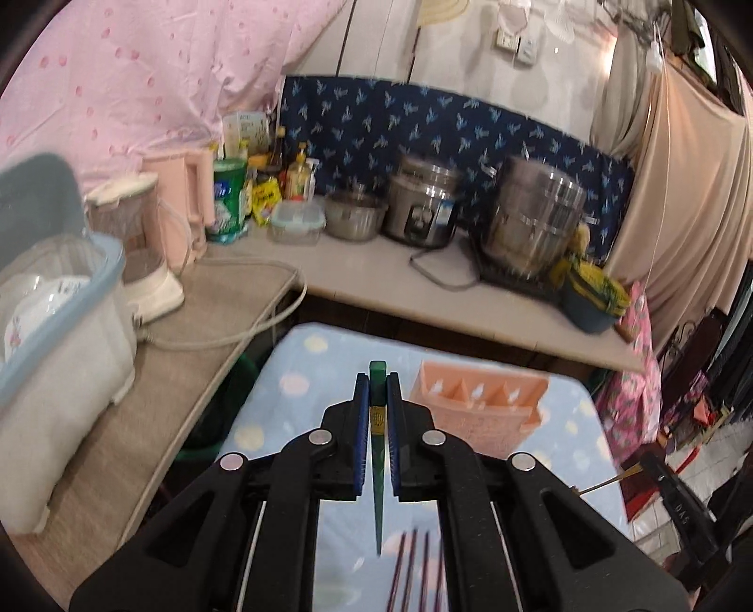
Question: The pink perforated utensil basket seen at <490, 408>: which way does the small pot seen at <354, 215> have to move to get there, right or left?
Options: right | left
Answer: right

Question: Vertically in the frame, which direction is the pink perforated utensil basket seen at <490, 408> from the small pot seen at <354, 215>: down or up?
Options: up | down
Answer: down

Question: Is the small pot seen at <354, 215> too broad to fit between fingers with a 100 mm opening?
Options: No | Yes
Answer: Yes

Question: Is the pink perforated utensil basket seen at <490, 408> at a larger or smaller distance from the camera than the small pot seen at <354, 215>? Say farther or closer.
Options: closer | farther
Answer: closer

